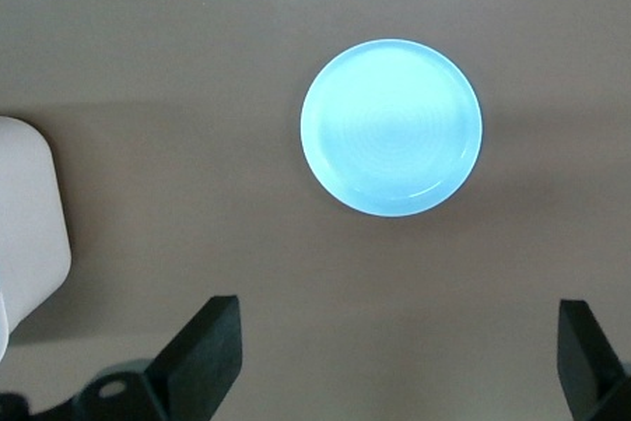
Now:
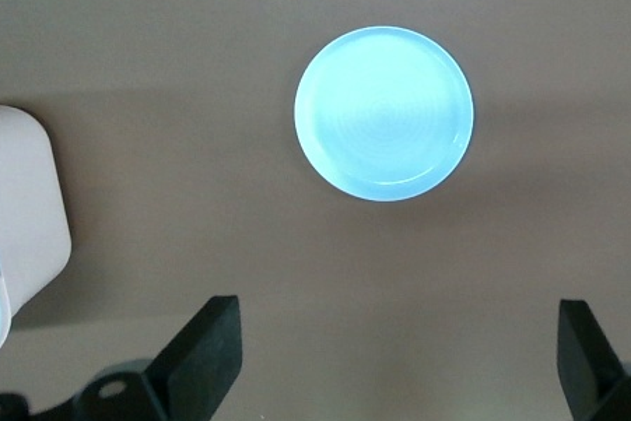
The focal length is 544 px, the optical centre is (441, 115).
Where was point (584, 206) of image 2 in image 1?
[592, 221]
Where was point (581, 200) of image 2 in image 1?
[589, 216]
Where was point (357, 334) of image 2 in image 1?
[361, 351]
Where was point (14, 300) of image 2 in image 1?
[12, 315]
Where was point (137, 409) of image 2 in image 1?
on the gripper
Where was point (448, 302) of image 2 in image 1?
[454, 318]
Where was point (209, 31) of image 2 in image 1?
[214, 42]
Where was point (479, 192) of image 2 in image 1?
[486, 207]
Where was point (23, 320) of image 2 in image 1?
[21, 336]
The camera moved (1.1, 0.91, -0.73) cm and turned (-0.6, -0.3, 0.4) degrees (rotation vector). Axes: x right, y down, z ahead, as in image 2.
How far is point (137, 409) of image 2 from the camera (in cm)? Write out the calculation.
Same point in image 1: it moves with the camera, so can't triangulate
Estimated depth ≈ 9.9 cm
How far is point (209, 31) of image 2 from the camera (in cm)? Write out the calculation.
Same point in image 1: (214, 42)
Lens distortion: small
Corrected for the turn = (214, 42) rotated by (0.6, 0.3, -0.4) degrees = (216, 38)
Shift in x = 216 - 209 = 7 px, too small to triangulate
Estimated depth ≈ 55.7 cm
